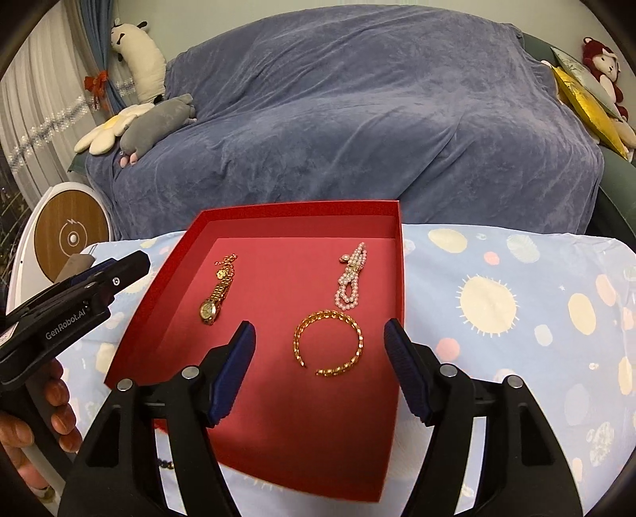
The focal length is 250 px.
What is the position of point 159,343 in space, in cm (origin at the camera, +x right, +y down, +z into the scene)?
(-17.2, 9.2, 21.3)

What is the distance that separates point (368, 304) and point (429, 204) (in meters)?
0.526

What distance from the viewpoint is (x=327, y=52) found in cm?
73.8

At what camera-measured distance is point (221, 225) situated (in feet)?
0.970

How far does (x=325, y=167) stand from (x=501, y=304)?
1.852 feet

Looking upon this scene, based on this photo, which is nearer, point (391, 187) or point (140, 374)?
point (140, 374)

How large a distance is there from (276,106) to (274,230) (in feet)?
2.511

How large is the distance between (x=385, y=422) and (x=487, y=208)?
674 millimetres

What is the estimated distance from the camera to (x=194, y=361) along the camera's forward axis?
0.650 ft

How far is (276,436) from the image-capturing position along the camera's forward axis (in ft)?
0.479

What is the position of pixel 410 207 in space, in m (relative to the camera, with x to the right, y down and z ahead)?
(0.258, -0.142, 0.642)

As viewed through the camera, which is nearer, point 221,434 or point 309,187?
point 221,434

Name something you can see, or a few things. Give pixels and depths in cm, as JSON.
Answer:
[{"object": "sun-print cloth", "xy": [516, 278], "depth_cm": 19.4}]

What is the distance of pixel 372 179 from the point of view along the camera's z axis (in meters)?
0.626

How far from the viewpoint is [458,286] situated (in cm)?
20.6

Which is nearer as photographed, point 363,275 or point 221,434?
point 221,434

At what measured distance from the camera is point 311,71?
2.545 feet

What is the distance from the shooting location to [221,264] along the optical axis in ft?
0.918
